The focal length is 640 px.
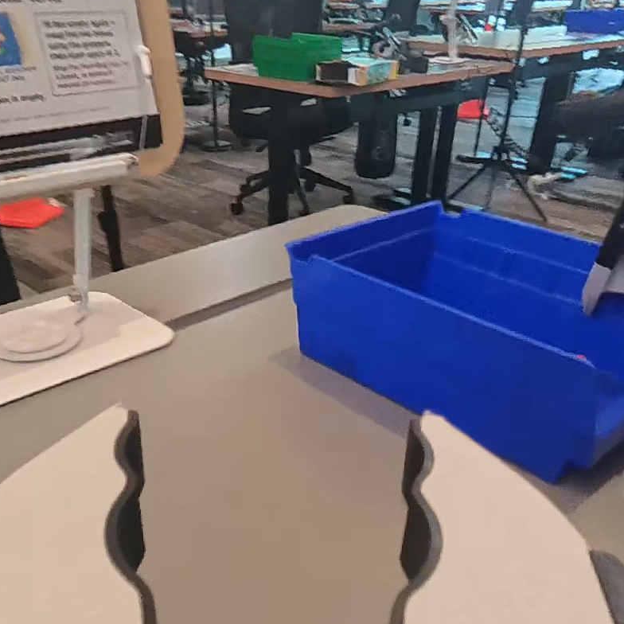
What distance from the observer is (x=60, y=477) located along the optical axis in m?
0.097

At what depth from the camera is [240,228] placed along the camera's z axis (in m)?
3.430

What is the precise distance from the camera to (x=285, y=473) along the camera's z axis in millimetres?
443

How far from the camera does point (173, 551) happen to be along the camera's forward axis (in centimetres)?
36.8

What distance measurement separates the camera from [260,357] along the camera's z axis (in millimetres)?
605

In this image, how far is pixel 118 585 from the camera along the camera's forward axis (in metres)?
0.075
